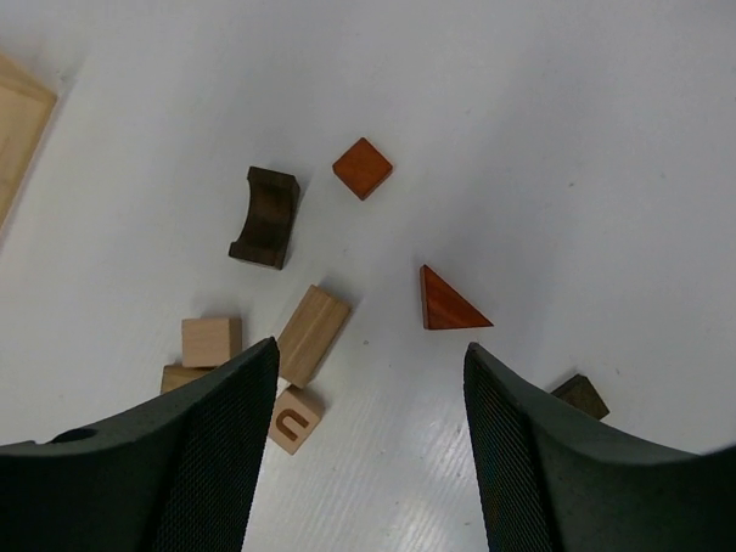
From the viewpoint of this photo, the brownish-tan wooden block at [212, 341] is 30.0 centimetres away.
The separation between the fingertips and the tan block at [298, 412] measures 16.3 centimetres.
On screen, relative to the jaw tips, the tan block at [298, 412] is lower.
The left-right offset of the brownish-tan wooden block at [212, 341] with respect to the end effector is 10.6 centimetres left.
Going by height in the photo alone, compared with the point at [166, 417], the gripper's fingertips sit higher.
